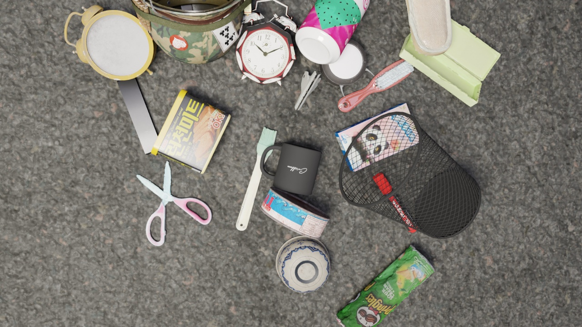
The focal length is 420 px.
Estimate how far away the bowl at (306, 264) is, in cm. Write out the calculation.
Edge pixels: (303, 235), (303, 292)
Physical span ≈ 11.6 cm
Span in pixels = 292 - 235 = 57 px
Depth = focal length * physical span / span in pixels = 420 * 11.6 / 57 = 85.5 cm
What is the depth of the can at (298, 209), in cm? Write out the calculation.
Edge pixels: (265, 197), (324, 228)
Physical span ≈ 12.8 cm
Span in pixels = sqrt((324 - 265)^2 + (228 - 197)^2) = 67 px
Depth = focal length * physical span / span in pixels = 420 * 12.8 / 67 = 80.2 cm
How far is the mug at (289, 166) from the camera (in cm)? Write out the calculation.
Edge pixels: (260, 161), (316, 175)
Physical span ≈ 11.4 cm
Span in pixels = sqrt((316 - 260)^2 + (175 - 161)^2) = 58 px
Depth = focal length * physical span / span in pixels = 420 * 11.4 / 58 = 82.6 cm
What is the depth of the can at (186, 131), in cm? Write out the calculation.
Edge pixels: (205, 103), (177, 162)
Physical span ≈ 12.5 cm
Span in pixels = sqrt((205 - 177)^2 + (162 - 103)^2) = 65 px
Depth = focal length * physical span / span in pixels = 420 * 12.5 / 65 = 80.8 cm
